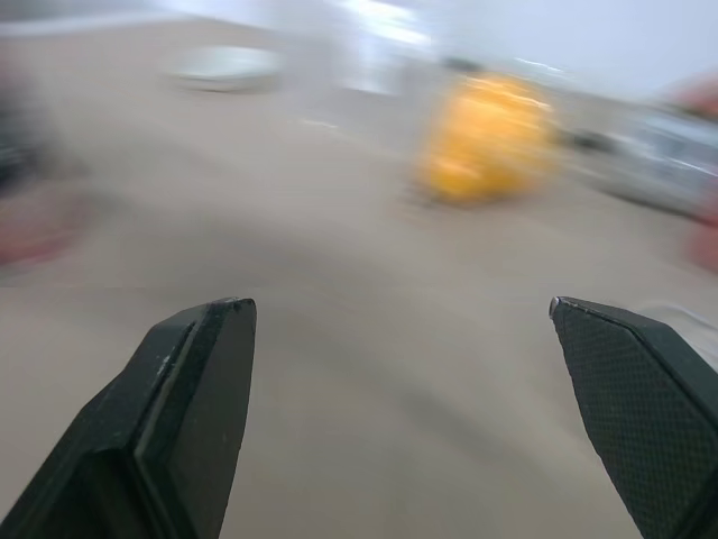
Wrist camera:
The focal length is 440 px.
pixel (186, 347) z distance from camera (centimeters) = 7
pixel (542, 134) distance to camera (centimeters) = 28
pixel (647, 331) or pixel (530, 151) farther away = pixel (530, 151)
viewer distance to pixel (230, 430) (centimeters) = 8
